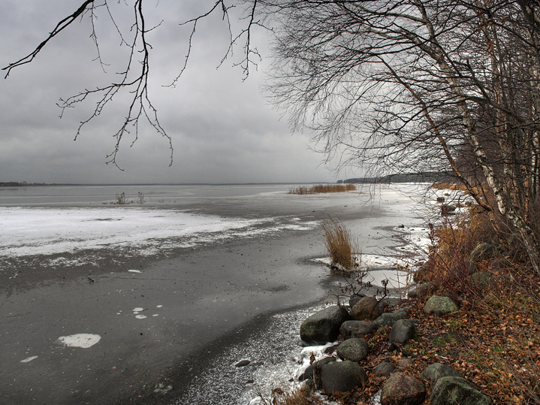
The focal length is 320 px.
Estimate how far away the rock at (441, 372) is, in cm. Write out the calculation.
Opposite edges: (422, 372), (461, 376)
True span ≈ 37.4 cm
Apparent span = sqrt((461 - 422)^2 + (376 - 372)^2) = 39 px
Depth = focal length * true span / apparent span = 320 * 37.4 / 39 = 306.9 cm
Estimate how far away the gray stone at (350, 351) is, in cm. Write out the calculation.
Opposite edges: (336, 349), (368, 349)
True span ≈ 37.7 cm
Apparent span = 368 - 336 = 32 px
Depth = focal length * true span / apparent span = 320 * 37.7 / 32 = 377.0 cm
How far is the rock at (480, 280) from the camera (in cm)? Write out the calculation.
Opposite edges: (471, 278), (491, 278)
True span ≈ 33.0 cm
Apparent span = 491 - 471 = 20 px
Depth = focal length * true span / apparent span = 320 * 33.0 / 20 = 528.0 cm
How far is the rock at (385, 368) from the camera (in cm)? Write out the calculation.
Opposite edges: (374, 369), (395, 369)
True span ≈ 21.7 cm
Apparent span = 395 - 374 = 21 px
Depth = focal length * true span / apparent span = 320 * 21.7 / 21 = 330.7 cm
